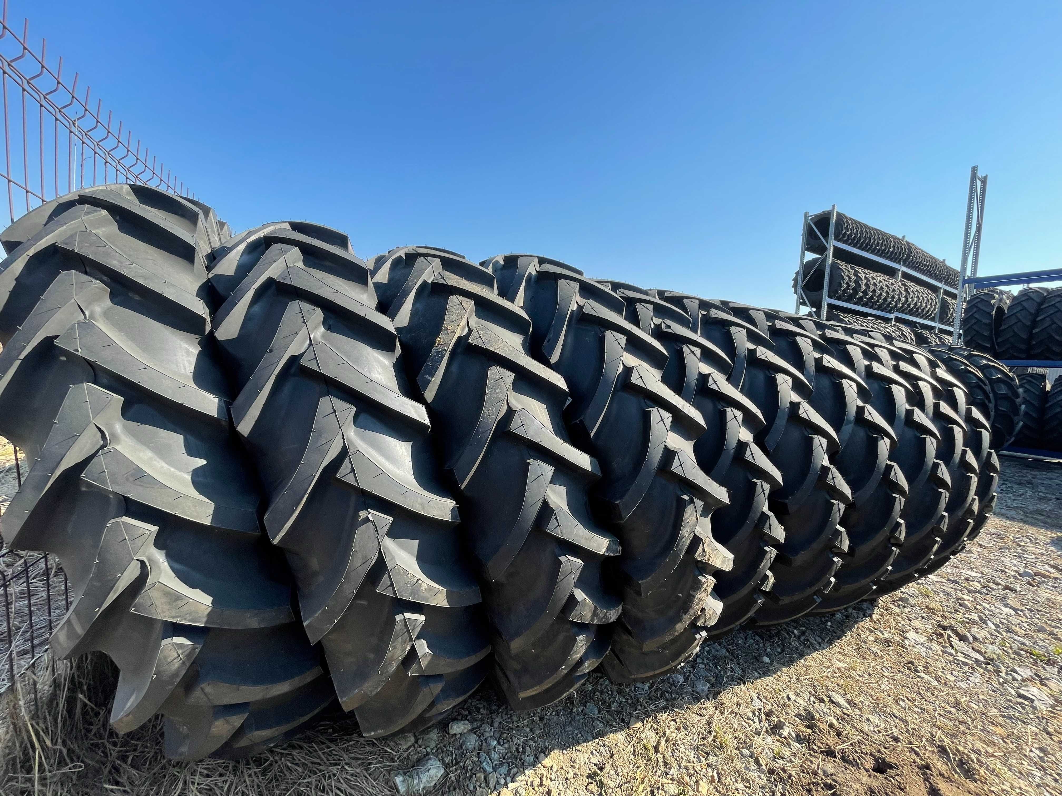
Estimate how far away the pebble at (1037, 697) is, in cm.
158.1
